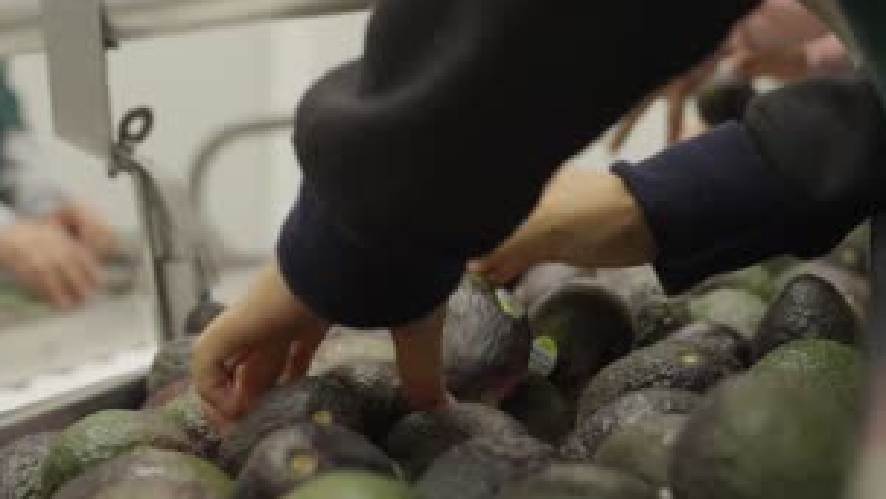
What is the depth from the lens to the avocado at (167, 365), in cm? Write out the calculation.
Edge pixels: (195, 336), (147, 397)
Real span across the line of sight ~ 6.1 cm
Span in pixels = sqrt((195 - 147)**2 + (397 - 336)**2) = 78 px
Focal length ~ 1260 px
Distance from the camera = focal length * real span / span in pixels = 1260 * 6.1 / 78 = 98.5 cm
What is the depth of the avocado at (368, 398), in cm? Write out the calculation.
Edge pixels: (330, 367), (382, 440)
Real span across the line of sight ~ 5.9 cm
Span in pixels = sqrt((382 - 330)**2 + (440 - 367)**2) = 90 px
Distance from the camera = focal length * real span / span in pixels = 1260 * 5.9 / 90 = 82.6 cm
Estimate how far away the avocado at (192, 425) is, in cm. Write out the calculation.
Edge pixels: (166, 399), (217, 455)
Real span across the line of sight ~ 5.1 cm
Span in pixels = sqrt((217 - 166)**2 + (455 - 399)**2) = 76 px
Distance from the camera = focal length * real span / span in pixels = 1260 * 5.1 / 76 = 84.6 cm
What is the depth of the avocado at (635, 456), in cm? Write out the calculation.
Edge pixels: (594, 454), (670, 475)
Real span across the line of sight ~ 4.2 cm
Span in pixels = sqrt((670 - 594)**2 + (475 - 454)**2) = 79 px
Distance from the camera = focal length * real span / span in pixels = 1260 * 4.2 / 79 = 67.0 cm
